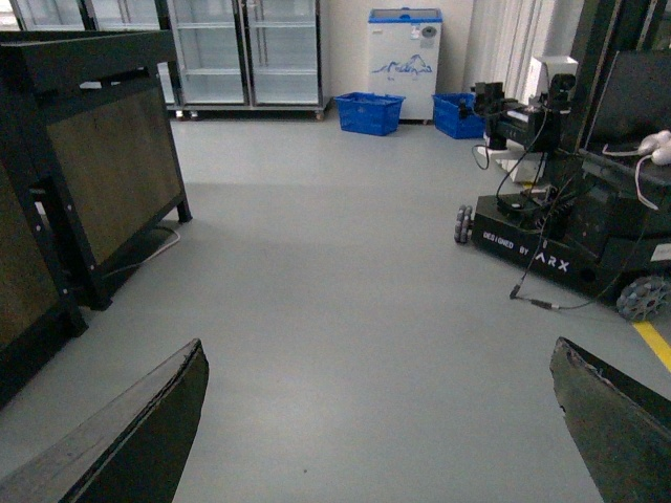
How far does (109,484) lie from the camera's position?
6.5cm

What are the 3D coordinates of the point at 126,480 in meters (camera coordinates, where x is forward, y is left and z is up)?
(0.069, 0.035, -0.038)

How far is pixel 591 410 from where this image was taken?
8.4 cm

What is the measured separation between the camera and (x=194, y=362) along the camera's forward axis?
0.09 metres

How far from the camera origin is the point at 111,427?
71 mm

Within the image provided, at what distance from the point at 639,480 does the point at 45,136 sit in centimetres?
118.9

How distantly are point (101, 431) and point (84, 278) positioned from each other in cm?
126.0

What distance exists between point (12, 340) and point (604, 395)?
45.21 inches

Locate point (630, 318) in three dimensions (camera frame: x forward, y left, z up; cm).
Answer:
(118.0, -84.2, -17.6)

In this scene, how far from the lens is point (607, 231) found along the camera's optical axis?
3.424ft

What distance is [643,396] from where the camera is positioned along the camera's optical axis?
0.252 feet

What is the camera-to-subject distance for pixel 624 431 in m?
0.08

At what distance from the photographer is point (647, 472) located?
72 millimetres

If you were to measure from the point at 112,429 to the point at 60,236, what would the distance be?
1.21 m
